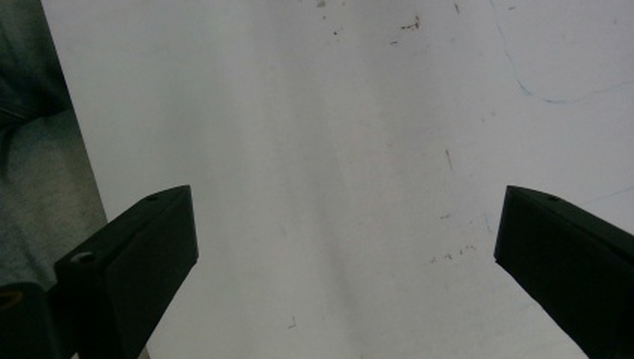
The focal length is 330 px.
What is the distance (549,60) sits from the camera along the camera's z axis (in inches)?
8.90

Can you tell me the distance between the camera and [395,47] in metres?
0.223

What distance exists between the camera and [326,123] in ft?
0.727

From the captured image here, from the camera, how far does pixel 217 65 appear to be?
220mm

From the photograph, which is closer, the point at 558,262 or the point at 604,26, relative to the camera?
the point at 558,262

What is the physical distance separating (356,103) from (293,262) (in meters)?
0.116

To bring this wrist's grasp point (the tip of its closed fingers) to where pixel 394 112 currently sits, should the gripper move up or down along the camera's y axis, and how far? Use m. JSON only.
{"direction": "up", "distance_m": 0.052}

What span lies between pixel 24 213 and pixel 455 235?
0.387 metres

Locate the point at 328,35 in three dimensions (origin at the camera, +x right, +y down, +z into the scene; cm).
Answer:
(0.8, -9.9, 22.2)

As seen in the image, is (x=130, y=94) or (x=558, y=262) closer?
(x=558, y=262)

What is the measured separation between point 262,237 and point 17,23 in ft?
1.143

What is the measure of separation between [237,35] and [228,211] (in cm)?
12.0

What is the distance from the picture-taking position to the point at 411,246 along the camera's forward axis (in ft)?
0.729

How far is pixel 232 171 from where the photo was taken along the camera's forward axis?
22.0 centimetres

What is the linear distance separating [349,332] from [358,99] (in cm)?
15.9

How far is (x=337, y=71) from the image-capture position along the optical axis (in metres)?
0.222

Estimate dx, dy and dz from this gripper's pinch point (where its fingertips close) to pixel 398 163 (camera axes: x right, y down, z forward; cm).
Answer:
(4.7, -1.7, 11.0)

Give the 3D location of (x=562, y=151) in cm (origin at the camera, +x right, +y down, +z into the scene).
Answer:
(17.2, -1.9, 22.6)

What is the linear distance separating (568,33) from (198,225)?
29.0 cm

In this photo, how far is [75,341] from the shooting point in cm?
6.1

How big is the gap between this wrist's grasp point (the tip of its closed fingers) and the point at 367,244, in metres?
0.118

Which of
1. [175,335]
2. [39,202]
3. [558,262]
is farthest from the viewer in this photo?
[39,202]

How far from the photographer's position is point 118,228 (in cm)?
7.1

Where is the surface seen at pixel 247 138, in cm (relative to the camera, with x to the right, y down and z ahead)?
(-4.7, -2.8, 22.0)

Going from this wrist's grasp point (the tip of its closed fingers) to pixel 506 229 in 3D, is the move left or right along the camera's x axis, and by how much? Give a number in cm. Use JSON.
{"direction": "right", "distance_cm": 4.6}

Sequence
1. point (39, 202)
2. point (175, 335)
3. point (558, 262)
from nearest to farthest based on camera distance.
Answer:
point (558, 262)
point (175, 335)
point (39, 202)
